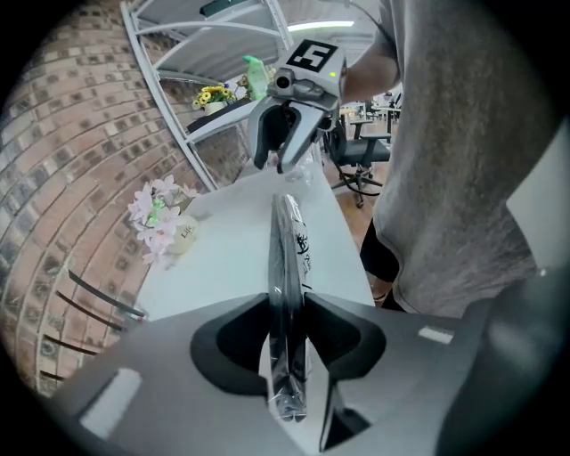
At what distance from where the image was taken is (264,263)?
245 millimetres

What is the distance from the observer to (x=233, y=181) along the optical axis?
3.327 ft

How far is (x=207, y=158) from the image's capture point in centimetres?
73.7

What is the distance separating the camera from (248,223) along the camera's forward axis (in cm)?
33.8

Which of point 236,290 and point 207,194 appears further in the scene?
point 207,194

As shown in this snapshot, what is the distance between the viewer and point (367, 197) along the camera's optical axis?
1308mm

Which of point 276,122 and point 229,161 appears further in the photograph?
point 229,161

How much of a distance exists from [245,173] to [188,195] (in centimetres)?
81.5

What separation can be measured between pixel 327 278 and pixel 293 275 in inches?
4.22

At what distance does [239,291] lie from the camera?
0.217 m

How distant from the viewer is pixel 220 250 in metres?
0.298

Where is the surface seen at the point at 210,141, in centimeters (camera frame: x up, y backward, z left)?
(58.5, -76.2, 50.6)

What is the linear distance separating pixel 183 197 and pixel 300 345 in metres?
0.384

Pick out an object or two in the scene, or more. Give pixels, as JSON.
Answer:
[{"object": "bagged slipper", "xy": [287, 240]}]

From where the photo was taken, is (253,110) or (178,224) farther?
(178,224)

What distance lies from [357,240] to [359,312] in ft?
3.702

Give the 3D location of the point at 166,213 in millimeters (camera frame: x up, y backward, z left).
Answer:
(29, -244, 264)

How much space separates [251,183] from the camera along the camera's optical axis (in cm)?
49.8
